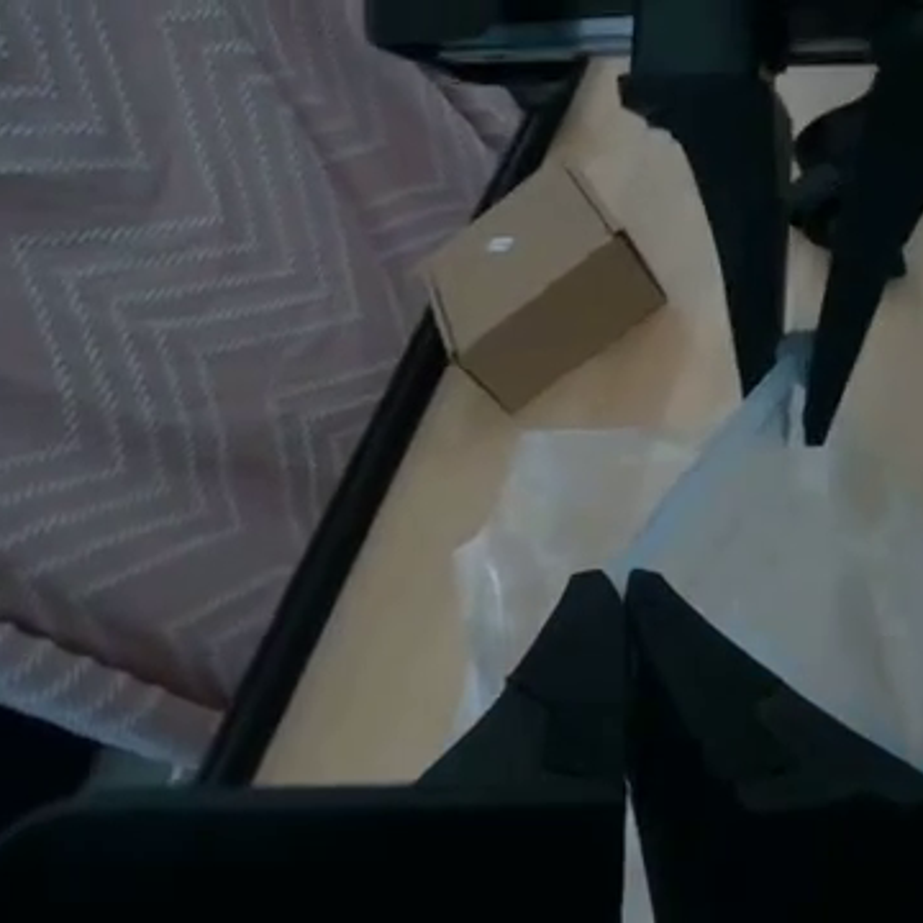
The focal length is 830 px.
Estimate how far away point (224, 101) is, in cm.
106.5
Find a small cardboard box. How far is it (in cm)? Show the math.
Position in the image: (544, 285)
Edge pixels: (450, 353), (617, 225)
Apparent size = sqrt((617 - 450)^2 + (353 - 225)^2) = 210 px
Physical size ≈ 10.2 cm
Depth = focal length * physical size / apparent size = 830 * 10.2 / 210 = 40.3 cm
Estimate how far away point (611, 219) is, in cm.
40.1
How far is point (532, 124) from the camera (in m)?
0.584
